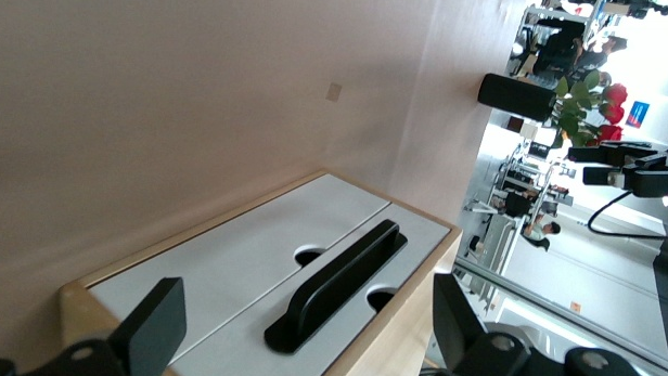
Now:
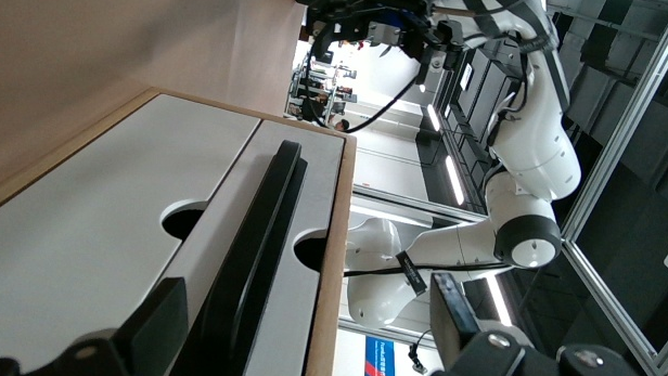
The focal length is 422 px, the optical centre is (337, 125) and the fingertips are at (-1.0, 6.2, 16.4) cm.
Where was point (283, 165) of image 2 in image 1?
[374, 235]
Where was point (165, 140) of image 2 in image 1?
[319, 205]
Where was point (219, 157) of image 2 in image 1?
[347, 223]
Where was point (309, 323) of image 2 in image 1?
[353, 336]
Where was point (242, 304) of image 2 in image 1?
[309, 304]
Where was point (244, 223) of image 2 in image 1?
[331, 262]
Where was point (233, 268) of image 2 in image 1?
[311, 283]
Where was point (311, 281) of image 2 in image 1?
[368, 315]
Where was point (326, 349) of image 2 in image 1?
[356, 353]
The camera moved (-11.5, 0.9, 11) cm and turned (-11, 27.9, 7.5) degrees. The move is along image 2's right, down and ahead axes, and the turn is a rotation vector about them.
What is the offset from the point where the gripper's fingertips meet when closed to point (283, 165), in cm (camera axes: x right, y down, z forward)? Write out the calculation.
Match in image 1: (374, 235)
Lens distortion: small
With the camera's turn undone = (374, 235) rotated by (11, -27.9, -7.5) degrees = (171, 163)
Disparity in x = 171 - 283 = -112 px
Pixels from centre = 171 - 337 = -166 px
Depth = (focal length * move right - pixels from centre * move ahead) / disparity = (422 * (-11.5) - (-166) * 11) / (-112) = (-4853 - (-1826)) / (-112) = -3027 / (-112) = 27.0 cm
Right of the camera = (x - centre x) * depth / focal length = (283 - 337) * 27.0 / 422 = -3.5 cm
Down from the camera = (y - centre y) * depth / focal length = (165 - 125) * 27.0 / 422 = 2.6 cm
Offset = (right, down, depth) - fingertips = (-3.5, 2.6, 27.0) - (-1.0, 6.2, 16.4) = (-2.5, -3.6, 10.6) cm
Between the fingers? no
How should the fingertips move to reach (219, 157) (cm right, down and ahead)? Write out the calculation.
Match in image 1: (347, 223)
Lens distortion: small
With the camera's turn undone = (347, 223) rotated by (11, -27.9, -7.5) degrees = (138, 157)
Disparity in x = 138 - 219 = -81 px
Pixels from centre = 138 - 337 = -199 px
Depth = (focal length * move right - pixels from centre * move ahead) / disparity = (422 * (-11.5) - (-199) * 11) / (-81) = (-4853 - (-2189)) / (-81) = -2664 / (-81) = 32.9 cm
Right of the camera = (x - centre x) * depth / focal length = (219 - 337) * 32.9 / 422 = -9.2 cm
Down from the camera = (y - centre y) * depth / focal length = (157 - 125) * 32.9 / 422 = 2.5 cm
Offset = (right, down, depth) - fingertips = (-9.2, 2.5, 32.9) - (-1.0, 6.2, 16.4) = (-8.2, -3.7, 16.5) cm
Between the fingers? no
